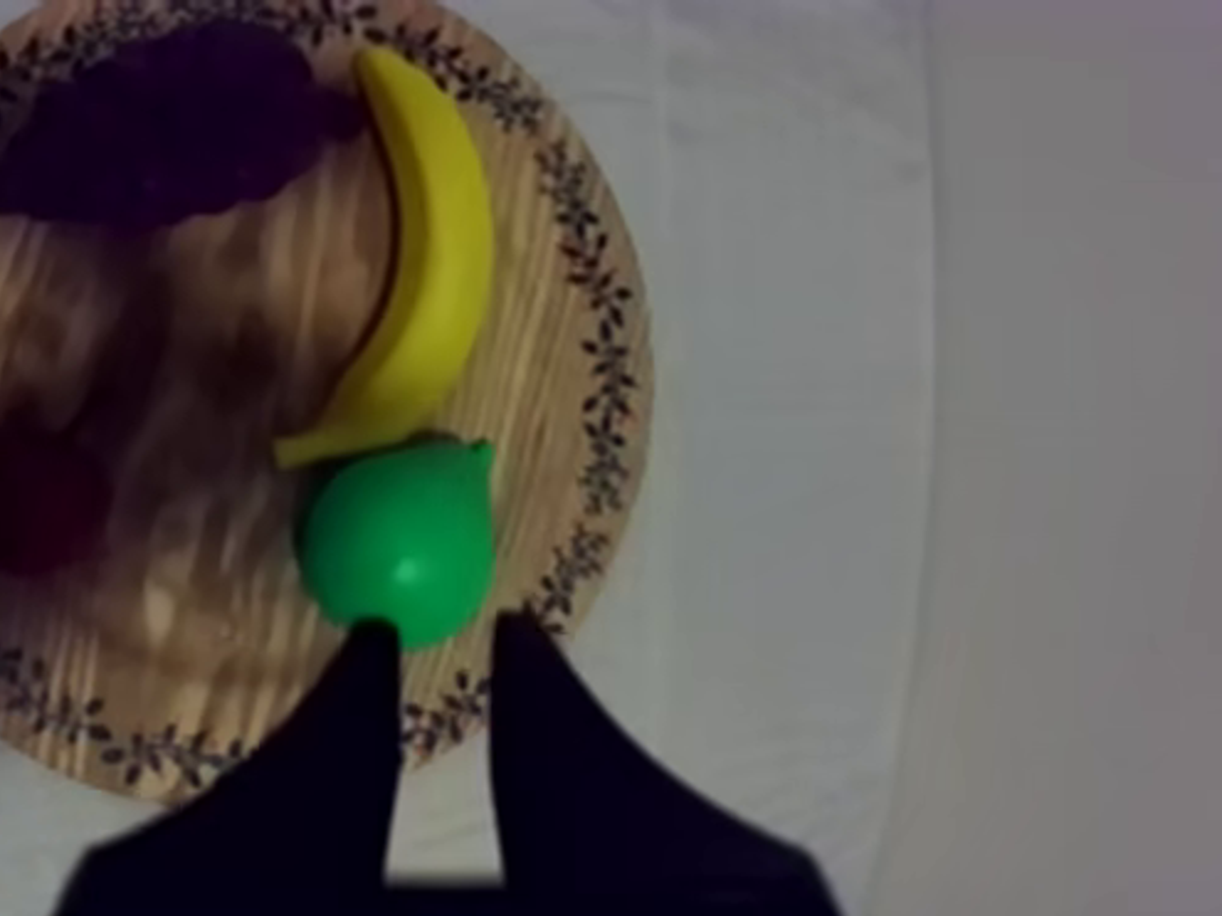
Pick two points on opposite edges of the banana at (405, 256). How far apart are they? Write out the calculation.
Physical size: about 12.5 cm
Edge pixels: (365, 451), (440, 91)
Size in pixels = sqrt((440 - 365)^2 + (451 - 91)^2) = 368 px
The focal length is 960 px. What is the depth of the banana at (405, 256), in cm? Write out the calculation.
Depth = focal length * physical size / size in pixels = 960 * 12.5 / 368 = 32.6 cm
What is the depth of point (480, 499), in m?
0.31
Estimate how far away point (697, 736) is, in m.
0.43
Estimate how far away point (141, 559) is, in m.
0.31
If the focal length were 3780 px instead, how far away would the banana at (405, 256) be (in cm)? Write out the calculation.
Depth = focal length * physical size / size in pixels = 3780 * 12.5 / 368 = 128.4 cm
